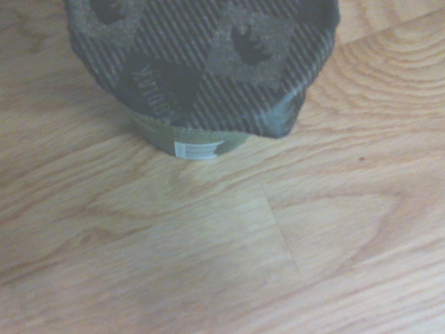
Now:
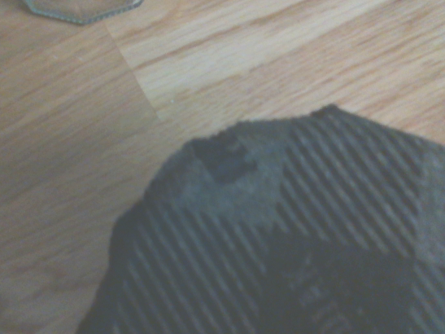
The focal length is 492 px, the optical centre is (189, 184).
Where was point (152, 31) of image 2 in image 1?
out of view
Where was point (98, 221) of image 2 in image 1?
out of view
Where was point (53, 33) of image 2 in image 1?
out of view
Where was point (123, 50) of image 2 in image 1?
out of view
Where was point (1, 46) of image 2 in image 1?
out of view
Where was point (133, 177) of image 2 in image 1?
out of view
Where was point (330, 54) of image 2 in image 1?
out of view
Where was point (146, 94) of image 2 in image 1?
out of view
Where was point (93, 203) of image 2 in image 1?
out of view
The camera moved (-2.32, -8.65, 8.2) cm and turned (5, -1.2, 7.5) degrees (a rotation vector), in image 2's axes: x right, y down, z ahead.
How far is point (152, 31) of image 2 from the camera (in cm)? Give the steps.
Same point in image 1: out of view, so can't triangulate
Estimated depth ≈ 19.6 cm
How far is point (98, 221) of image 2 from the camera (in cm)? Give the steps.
Same point in image 1: out of view, so can't triangulate
Estimated depth ≈ 17.5 cm
